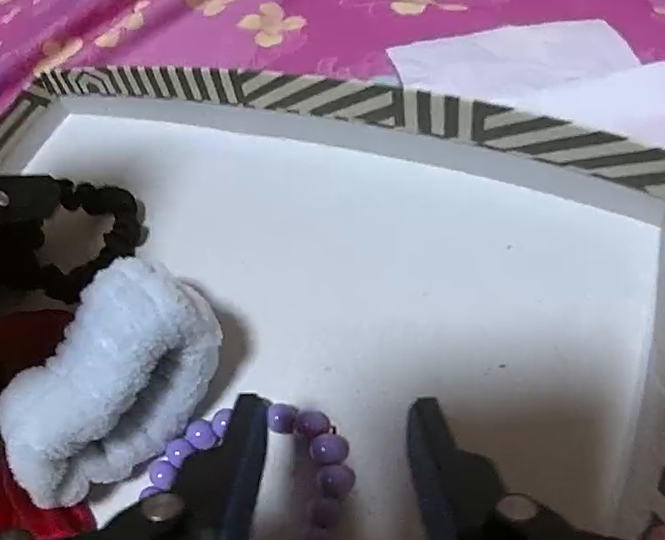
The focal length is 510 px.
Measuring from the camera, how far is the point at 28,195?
0.569 ft

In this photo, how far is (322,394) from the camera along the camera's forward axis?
0.513 ft

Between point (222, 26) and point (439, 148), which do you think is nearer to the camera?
point (439, 148)

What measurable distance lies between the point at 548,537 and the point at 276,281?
0.13 meters

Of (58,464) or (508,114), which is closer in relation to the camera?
(58,464)

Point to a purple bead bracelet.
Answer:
(330, 461)

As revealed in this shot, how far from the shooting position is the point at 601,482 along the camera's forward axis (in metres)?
0.12

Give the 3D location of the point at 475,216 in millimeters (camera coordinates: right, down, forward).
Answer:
(52, -20, 181)

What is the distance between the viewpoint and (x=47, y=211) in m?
0.18

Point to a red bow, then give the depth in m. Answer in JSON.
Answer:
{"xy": [21, 515], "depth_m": 0.134}

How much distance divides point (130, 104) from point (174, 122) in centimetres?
3.0

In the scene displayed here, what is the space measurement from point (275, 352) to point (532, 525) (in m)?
0.11

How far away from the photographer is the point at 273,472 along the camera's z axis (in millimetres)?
145

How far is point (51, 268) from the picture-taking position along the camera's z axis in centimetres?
18.6

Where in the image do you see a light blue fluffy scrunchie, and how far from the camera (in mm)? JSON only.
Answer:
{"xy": [113, 377], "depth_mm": 130}

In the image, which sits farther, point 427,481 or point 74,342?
point 74,342

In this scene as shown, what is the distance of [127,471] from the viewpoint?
0.14 metres

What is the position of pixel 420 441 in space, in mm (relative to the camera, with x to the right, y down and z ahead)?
(19, 37, 106)

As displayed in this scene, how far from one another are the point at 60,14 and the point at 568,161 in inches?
18.66

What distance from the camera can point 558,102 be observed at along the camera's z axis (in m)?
0.20
